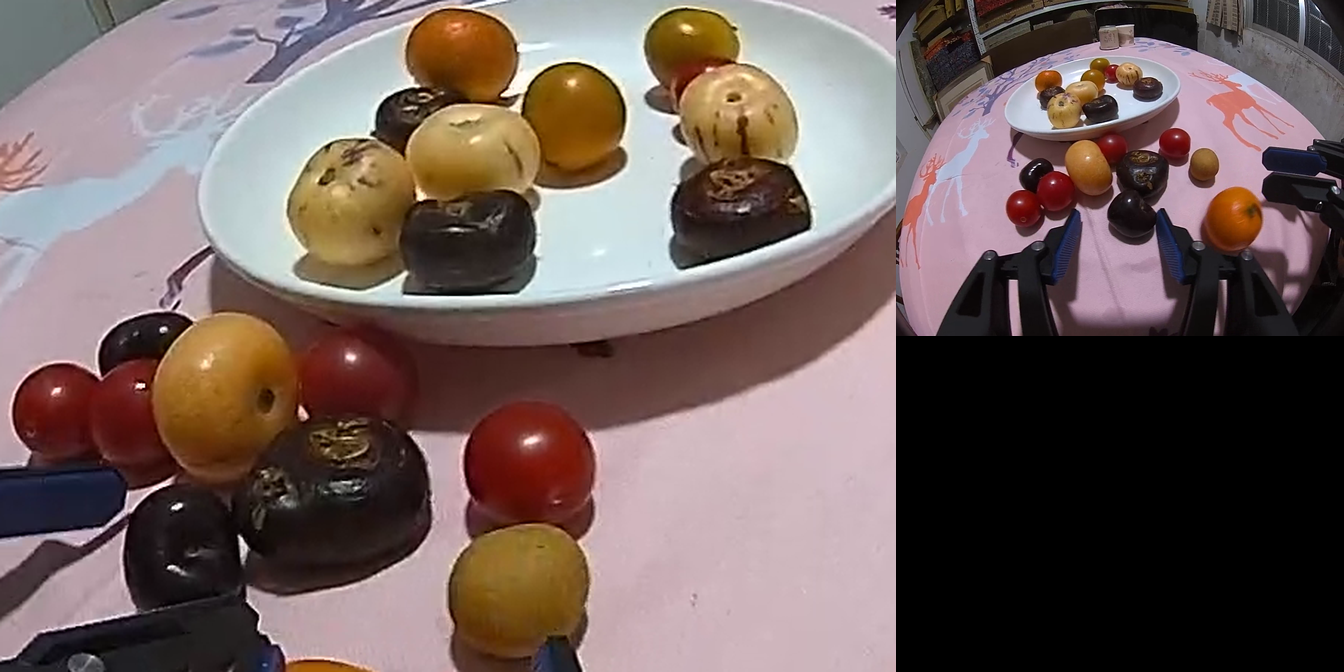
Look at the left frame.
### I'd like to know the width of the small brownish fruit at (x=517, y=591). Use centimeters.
2.8 centimeters.

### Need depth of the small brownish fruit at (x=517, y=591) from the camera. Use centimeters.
17.2 centimeters.

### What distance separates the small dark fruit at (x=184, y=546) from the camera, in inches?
7.8 inches.

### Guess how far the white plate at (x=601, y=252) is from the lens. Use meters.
0.274 meters.

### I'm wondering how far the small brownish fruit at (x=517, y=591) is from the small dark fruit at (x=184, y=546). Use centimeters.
7.5 centimeters.

